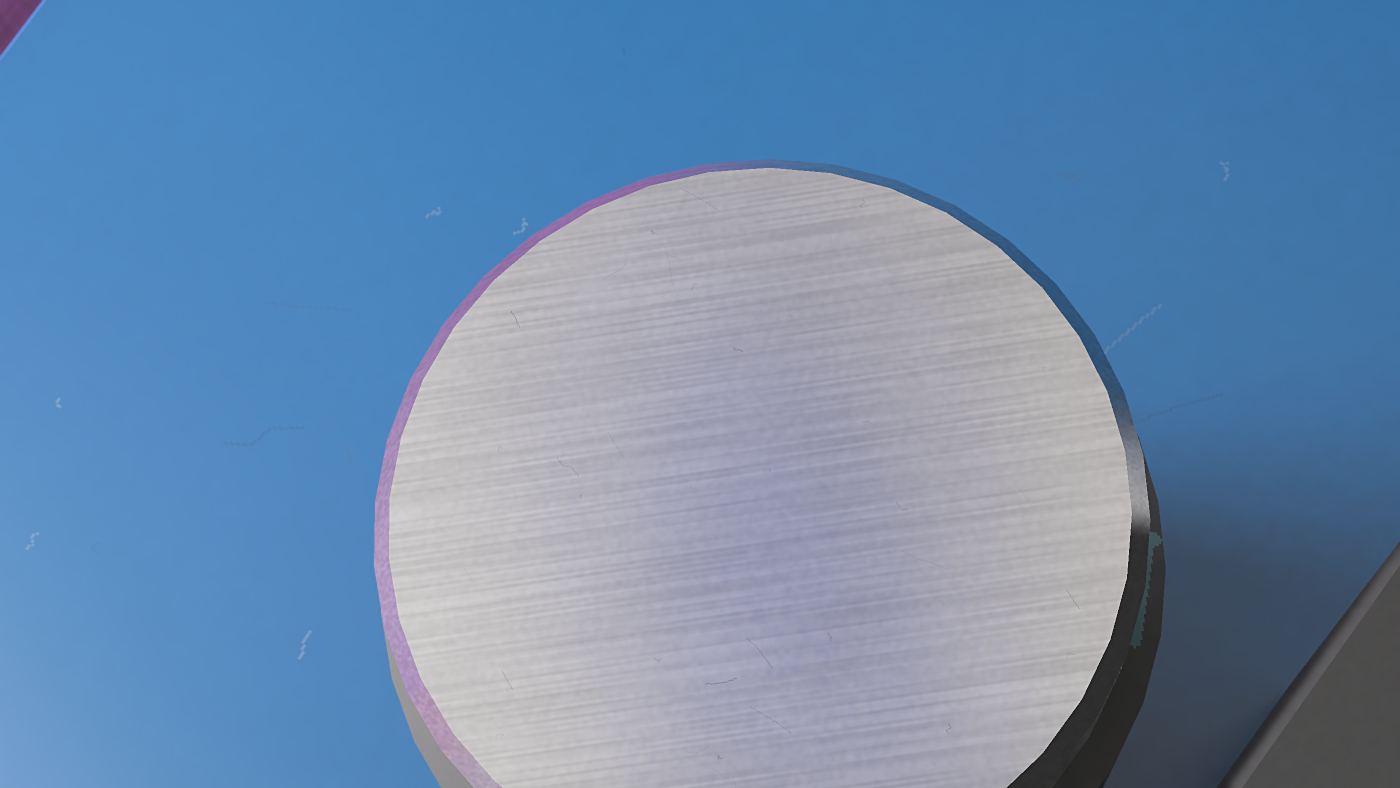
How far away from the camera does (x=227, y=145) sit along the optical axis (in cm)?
38.1

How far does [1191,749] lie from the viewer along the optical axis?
1.084 ft

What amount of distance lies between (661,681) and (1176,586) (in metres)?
0.15

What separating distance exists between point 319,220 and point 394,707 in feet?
0.28

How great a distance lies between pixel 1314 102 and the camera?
14.35 inches

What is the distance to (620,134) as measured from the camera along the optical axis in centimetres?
37.4

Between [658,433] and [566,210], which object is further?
[566,210]

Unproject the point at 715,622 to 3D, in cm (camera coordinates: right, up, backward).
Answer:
(0.2, -2.3, -21.7)

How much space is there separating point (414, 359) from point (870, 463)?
15.8 cm

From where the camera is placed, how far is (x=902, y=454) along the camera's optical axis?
8.69 inches

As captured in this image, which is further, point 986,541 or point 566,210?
point 566,210

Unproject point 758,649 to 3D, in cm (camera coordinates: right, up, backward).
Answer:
(0.6, -2.5, -21.5)

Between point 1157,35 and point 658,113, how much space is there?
0.09 metres

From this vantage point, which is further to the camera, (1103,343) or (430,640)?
(1103,343)

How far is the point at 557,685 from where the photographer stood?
0.22 metres

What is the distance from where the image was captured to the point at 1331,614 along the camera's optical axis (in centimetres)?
33.5

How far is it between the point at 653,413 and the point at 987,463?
0.113 ft

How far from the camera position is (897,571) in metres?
0.22

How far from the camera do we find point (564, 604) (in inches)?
8.61

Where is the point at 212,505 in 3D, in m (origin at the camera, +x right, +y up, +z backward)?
(-0.080, -0.018, -0.358)

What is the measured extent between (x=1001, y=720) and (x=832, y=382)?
0.04 metres
